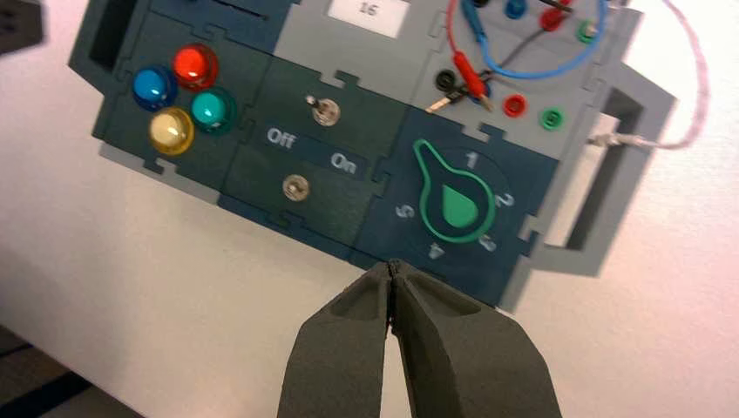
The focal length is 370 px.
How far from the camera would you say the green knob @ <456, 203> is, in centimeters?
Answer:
21.5 cm or so.
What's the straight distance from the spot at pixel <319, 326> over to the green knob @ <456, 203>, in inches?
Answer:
My estimate is 5.9 in.
